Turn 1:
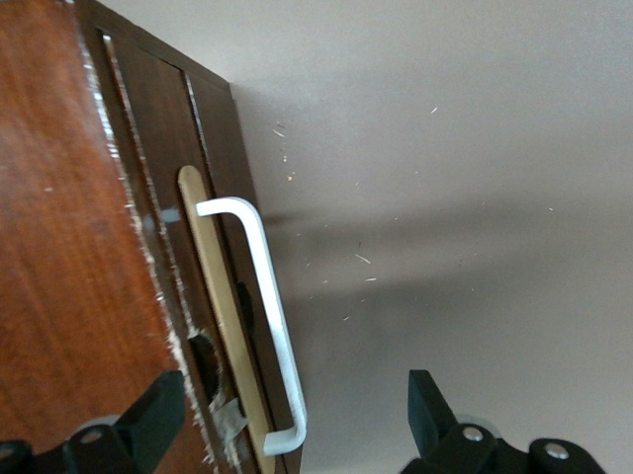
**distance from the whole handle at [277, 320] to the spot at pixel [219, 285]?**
The direct distance between the whole handle at [277, 320] and the spot at pixel [219, 285] works out to 3.8 cm.

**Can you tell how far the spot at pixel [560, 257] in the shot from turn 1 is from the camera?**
The estimated depth of the spot at pixel [560, 257] in the shot from turn 1 from the camera is 36.7 cm.

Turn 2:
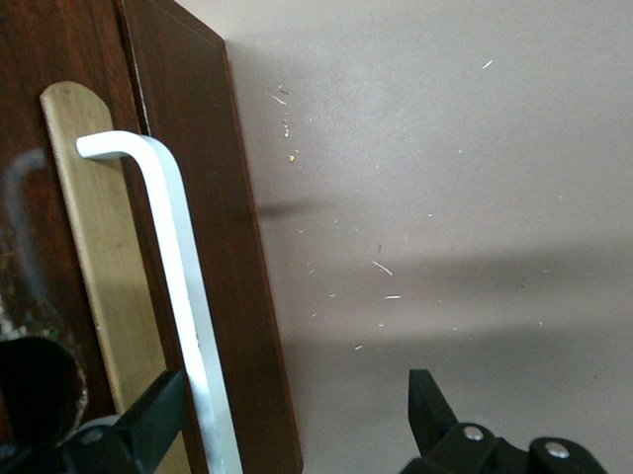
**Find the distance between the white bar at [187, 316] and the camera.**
Looking through the camera, the white bar at [187, 316] is about 13.6 cm away.

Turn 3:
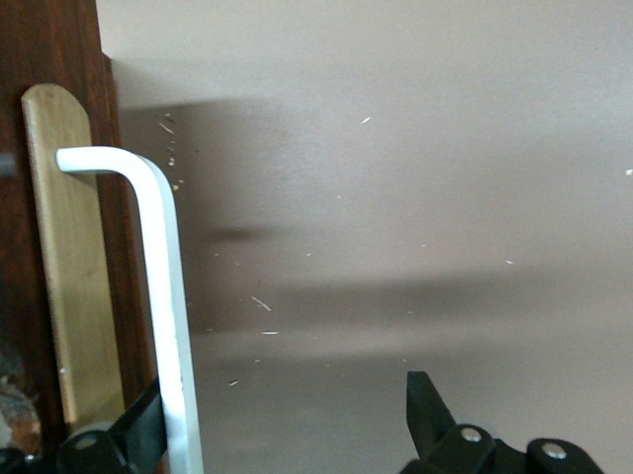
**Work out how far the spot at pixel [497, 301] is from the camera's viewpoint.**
Seen from the camera, the spot at pixel [497, 301] lies at a depth of 27.7 cm.

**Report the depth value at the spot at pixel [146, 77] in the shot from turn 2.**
The camera is separated from the spot at pixel [146, 77] in the shot from turn 2 by 18.0 cm.

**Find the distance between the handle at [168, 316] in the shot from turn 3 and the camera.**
The camera depth at the handle at [168, 316] in the shot from turn 3 is 12.8 cm.

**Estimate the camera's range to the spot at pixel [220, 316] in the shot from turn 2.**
The camera depth at the spot at pixel [220, 316] in the shot from turn 2 is 21.7 cm.

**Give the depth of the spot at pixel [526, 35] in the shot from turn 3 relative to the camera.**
The camera is separated from the spot at pixel [526, 35] in the shot from turn 3 by 25.9 cm.

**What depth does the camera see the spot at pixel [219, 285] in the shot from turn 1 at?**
The z-distance from the camera to the spot at pixel [219, 285] in the shot from turn 1 is 21.2 cm.

